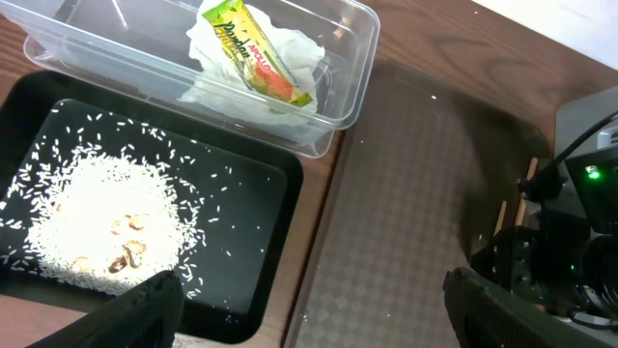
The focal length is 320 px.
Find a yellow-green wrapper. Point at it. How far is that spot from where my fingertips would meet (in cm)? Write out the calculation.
Where the fingertips would meet: pixel (308, 285), depth ≈ 9.5 cm
Yellow-green wrapper: pixel (257, 53), depth ≈ 33.1 cm
Forward = object depth - fingertip depth = 33.1 - 9.5 = 23.6 cm
Right of the fingertips ≈ -5.6 cm
Down from the fingertips ≈ -16.1 cm
Distance = √(forward² + right² + down²) = √(23.6² + (-5.6)² + (-16.1)²) = 29.1 cm
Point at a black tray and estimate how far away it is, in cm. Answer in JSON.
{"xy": [250, 193], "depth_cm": 34.3}
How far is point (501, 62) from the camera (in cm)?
47.4
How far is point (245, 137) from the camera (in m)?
0.34
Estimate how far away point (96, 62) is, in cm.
28.7
